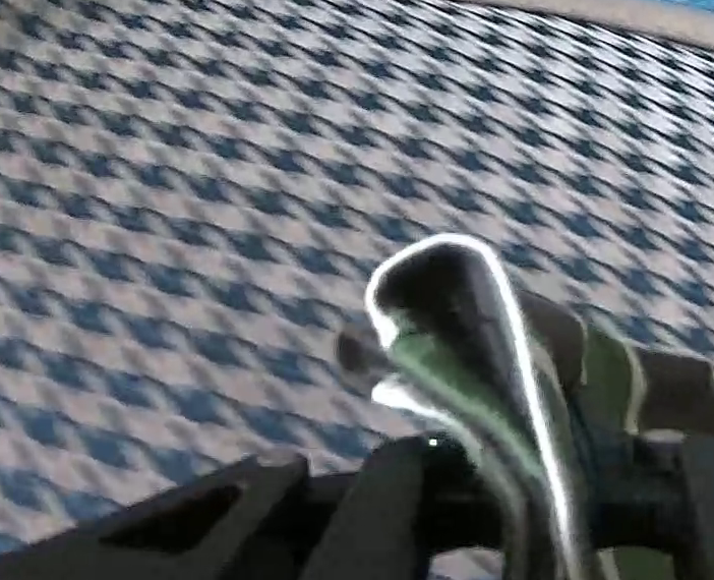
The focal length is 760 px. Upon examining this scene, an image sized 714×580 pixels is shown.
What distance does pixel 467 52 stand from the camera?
1.147 feet

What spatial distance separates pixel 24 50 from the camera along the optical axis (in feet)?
1.05

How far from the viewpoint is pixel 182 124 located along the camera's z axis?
0.31 meters

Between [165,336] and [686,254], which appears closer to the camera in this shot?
[165,336]

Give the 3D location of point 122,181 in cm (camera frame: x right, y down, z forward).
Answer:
(-9.3, -4.0, 28.8)

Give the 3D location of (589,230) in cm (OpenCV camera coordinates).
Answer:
(9.2, -2.4, 29.4)

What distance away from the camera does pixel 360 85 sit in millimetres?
329

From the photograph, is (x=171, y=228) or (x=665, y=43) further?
(x=665, y=43)

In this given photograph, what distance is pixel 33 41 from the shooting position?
0.32 metres

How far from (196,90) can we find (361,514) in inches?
10.55

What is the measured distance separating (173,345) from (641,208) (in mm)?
196

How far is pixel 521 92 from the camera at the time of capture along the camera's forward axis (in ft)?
1.10

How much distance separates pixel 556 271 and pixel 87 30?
0.24 metres

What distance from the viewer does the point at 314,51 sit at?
1.112 feet

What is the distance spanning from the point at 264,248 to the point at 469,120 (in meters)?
0.11

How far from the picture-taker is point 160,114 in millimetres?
309

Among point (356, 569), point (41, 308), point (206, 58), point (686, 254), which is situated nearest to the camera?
point (356, 569)

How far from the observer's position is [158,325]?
256 mm

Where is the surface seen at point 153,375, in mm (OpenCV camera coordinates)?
(-68, 28, 245)

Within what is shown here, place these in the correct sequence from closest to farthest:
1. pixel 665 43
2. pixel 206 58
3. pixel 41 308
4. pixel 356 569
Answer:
pixel 356 569 < pixel 41 308 < pixel 206 58 < pixel 665 43

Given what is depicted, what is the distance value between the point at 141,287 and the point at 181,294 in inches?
0.59

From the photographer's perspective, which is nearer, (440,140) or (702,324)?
(702,324)

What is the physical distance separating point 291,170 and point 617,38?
200 millimetres
